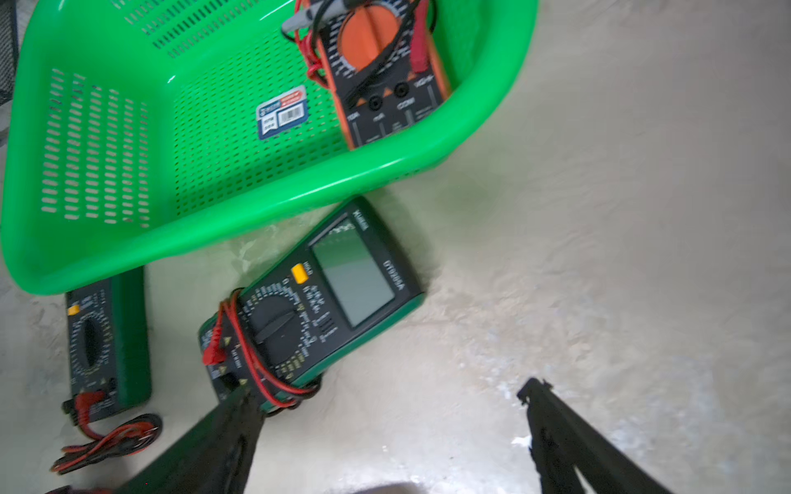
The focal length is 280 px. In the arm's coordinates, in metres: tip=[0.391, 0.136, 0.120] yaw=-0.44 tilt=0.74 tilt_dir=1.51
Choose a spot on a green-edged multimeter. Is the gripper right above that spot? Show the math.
Green-edged multimeter: at (342, 289)
Going straight down, the gripper lands at: (440, 356)
Gap right in the picture ≈ -0.061 m
Gap up in the picture ≈ 0.042 m
Picture right, in the arm's axes = (cos(yaw), sin(yaw)) = (cos(-0.44), sin(-0.44)) = (0.905, -0.426)
Picture up, in the arm's axes = (-sin(yaw), cos(yaw)) = (0.426, 0.905)
Move = gap right × picture right + gap up × picture up = -0.061 × (0.905, -0.426) + 0.042 × (0.426, 0.905) = (-0.037, 0.064) m
Target = tip + move = (0.391, 0.136) + (-0.037, 0.064) = (0.354, 0.200) m
Length of the move = √((-0.037)² + 0.064²) = 0.074 m
Lined up (within 0.02 m)? 0.074 ≥ 0.02, so no
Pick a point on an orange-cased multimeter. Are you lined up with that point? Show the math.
Orange-cased multimeter: at (405, 93)
Going straight down, the gripper lands at: (440, 356)
Gap right in the picture ≈ -0.010 m
Gap up in the picture ≈ 0.160 m
Picture right, in the arm's axes = (cos(yaw), sin(yaw)) = (cos(-0.44), sin(-0.44)) = (0.905, -0.426)
Picture up, in the arm's axes = (-sin(yaw), cos(yaw)) = (0.426, 0.905)
Move = gap right × picture right + gap up × picture up = -0.010 × (0.905, -0.426) + 0.160 × (0.426, 0.905) = (0.059, 0.149) m
Target = tip + move = (0.391, 0.136) + (0.059, 0.149) = (0.450, 0.285) m
Length of the move = √(0.059² + 0.149²) = 0.160 m
Lined up (within 0.02 m)? 0.160 ≥ 0.02, so no
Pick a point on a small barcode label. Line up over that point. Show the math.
Small barcode label: at (295, 114)
Going straight down, the gripper lands at: (440, 356)
Gap right in the picture ≈ -0.122 m
Gap up in the picture ≈ 0.191 m
Picture right, in the arm's axes = (cos(yaw), sin(yaw)) = (cos(-0.44), sin(-0.44)) = (0.905, -0.426)
Picture up, in the arm's axes = (-sin(yaw), cos(yaw)) = (0.426, 0.905)
Move = gap right × picture right + gap up × picture up = -0.122 × (0.905, -0.426) + 0.191 × (0.426, 0.905) = (-0.029, 0.225) m
Target = tip + move = (0.391, 0.136) + (-0.029, 0.225) = (0.362, 0.361) m
Length of the move = √((-0.029)² + 0.225²) = 0.227 m
Lined up to begin with (within 0.02 m)? 0.227 ≥ 0.02, so no
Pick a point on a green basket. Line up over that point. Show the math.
Green basket: at (144, 173)
Going straight down, the gripper lands at: (440, 356)
Gap right in the picture ≈ -0.293 m
Gap up in the picture ≈ 0.155 m
Picture right, in the arm's axes = (cos(yaw), sin(yaw)) = (cos(-0.44), sin(-0.44)) = (0.905, -0.426)
Picture up, in the arm's axes = (-sin(yaw), cos(yaw)) = (0.426, 0.905)
Move = gap right × picture right + gap up × picture up = -0.293 × (0.905, -0.426) + 0.155 × (0.426, 0.905) = (-0.199, 0.265) m
Target = tip + move = (0.391, 0.136) + (-0.199, 0.265) = (0.192, 0.401) m
Length of the move = √((-0.199)² + 0.265²) = 0.331 m
Lined up to begin with (within 0.02 m)? 0.331 ≥ 0.02, so no
